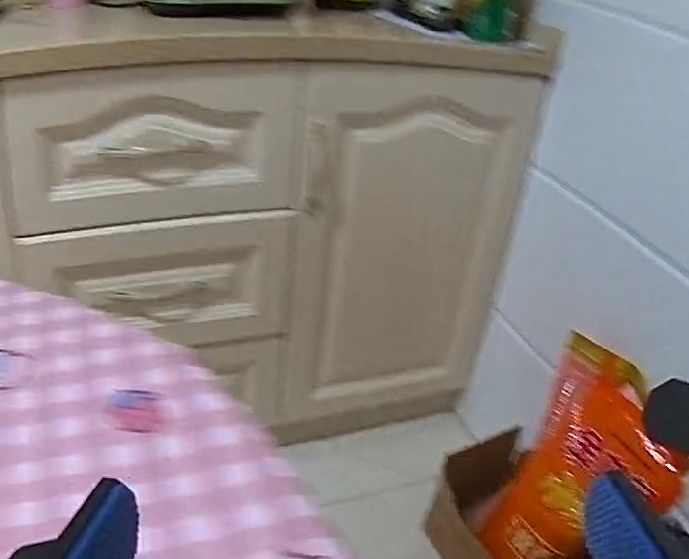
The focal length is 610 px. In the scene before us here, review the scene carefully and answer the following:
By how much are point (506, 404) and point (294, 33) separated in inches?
30.70

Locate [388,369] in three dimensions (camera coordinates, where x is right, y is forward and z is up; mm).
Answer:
(83, 1150, -171)

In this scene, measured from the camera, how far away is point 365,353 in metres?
1.11

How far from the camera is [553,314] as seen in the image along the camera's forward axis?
39.07 inches

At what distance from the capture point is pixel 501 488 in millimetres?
1047

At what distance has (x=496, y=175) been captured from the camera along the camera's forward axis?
0.99m

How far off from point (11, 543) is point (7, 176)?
62.4cm

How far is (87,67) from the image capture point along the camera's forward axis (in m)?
0.67

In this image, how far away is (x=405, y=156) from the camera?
91.1cm

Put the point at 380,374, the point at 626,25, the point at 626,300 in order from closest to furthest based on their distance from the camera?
the point at 626,25
the point at 626,300
the point at 380,374

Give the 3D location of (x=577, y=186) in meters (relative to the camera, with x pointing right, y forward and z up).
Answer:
(0.362, 0.904, 0.149)

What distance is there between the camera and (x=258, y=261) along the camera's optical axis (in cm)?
91.3

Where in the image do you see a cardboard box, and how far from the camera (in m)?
[472, 552], 0.869 m

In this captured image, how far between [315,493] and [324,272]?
1.403 feet

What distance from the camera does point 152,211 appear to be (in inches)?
31.77

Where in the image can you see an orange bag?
(573, 487)

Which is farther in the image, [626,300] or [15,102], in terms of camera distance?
[626,300]

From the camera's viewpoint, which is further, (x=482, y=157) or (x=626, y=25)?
(x=482, y=157)

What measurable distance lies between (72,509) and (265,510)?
0.274ft
